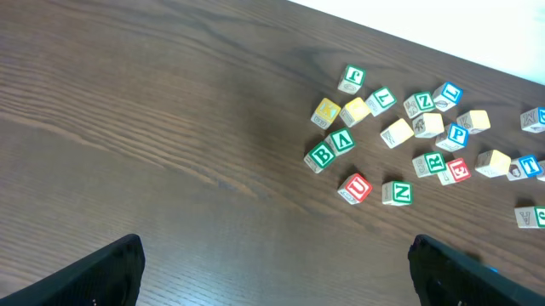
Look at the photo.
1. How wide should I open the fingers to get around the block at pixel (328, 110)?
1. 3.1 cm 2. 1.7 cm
1.
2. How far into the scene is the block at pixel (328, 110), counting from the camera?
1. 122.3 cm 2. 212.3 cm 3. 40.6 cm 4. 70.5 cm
3.
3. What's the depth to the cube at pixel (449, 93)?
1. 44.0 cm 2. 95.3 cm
1.
